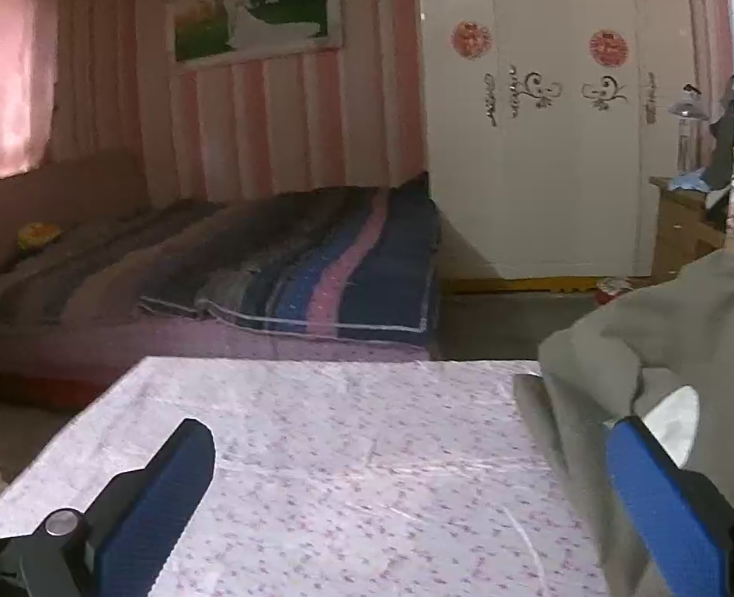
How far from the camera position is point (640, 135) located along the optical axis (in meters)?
2.239

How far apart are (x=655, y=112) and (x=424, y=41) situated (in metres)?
1.345

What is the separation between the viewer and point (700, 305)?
341 mm

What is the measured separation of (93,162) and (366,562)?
3.348 meters

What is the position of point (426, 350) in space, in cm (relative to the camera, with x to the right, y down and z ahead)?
(15.6, 14.0, 126.9)

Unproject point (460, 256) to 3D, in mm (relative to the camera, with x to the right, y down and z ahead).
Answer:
(519, -237, 2644)

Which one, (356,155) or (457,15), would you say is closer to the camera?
(457,15)

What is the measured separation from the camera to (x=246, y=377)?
0.514 meters

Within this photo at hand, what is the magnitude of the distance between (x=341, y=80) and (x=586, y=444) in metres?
3.075

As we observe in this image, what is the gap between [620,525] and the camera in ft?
0.762

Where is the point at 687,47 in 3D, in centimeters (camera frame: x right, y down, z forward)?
(180.1, -144.8, 201.5)

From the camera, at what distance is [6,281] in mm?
1753

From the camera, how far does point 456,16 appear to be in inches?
86.75

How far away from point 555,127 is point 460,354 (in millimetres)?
1334

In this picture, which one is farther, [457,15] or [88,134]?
[88,134]

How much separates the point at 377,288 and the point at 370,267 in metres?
0.181

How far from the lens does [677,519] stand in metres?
0.067

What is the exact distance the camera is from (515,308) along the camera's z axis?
2451mm

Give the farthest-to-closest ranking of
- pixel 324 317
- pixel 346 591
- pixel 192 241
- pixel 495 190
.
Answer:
pixel 495 190 > pixel 192 241 > pixel 324 317 > pixel 346 591

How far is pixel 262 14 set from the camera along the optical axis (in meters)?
2.829

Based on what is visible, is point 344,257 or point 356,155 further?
point 356,155

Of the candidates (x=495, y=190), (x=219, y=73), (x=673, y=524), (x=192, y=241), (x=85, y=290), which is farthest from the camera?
(x=219, y=73)

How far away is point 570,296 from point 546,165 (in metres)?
0.748
